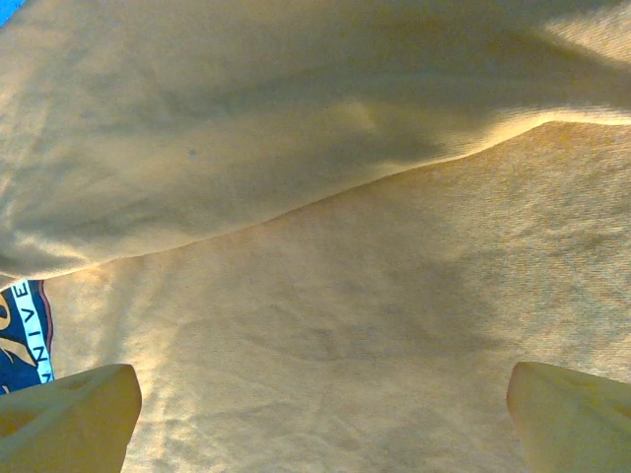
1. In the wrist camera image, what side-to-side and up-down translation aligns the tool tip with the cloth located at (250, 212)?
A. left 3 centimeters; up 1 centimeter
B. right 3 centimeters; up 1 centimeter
A. left 3 centimeters; up 1 centimeter
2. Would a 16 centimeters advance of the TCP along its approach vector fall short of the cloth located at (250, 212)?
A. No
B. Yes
A. No
